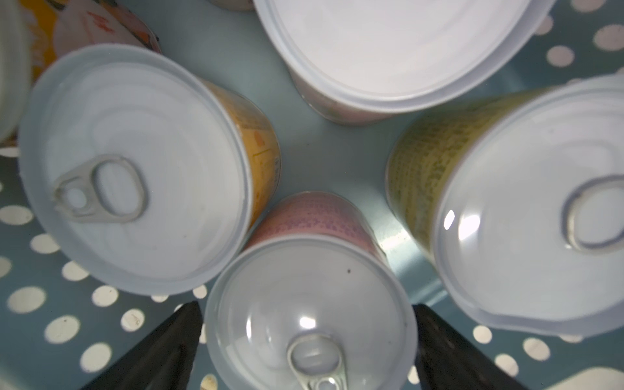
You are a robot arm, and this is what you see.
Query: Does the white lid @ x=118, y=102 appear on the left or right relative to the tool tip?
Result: Left, no doubt.
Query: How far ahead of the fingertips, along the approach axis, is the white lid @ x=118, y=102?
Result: About 0.7 cm.
